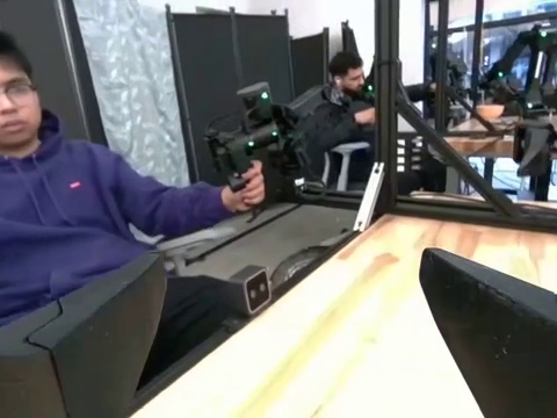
- depth offset the spot at pixel (114, 143) relative to the spot at pixel (378, 300): 177.5 cm
- depth offset the spot at pixel (548, 146) relative to the spot at pixel (127, 281): 40.4 cm
- depth offset the spot at pixel (181, 96) relative to the spot at pixel (53, 379): 273.5 cm
- d(the spot at pixel (511, 109), the spot at pixel (114, 143)): 211.5 cm
- lens-to-spot at pixel (511, 109) distance: 173.2 cm
- direct distance the spot at pixel (181, 96)–the spot at pixel (127, 281): 292.3 cm
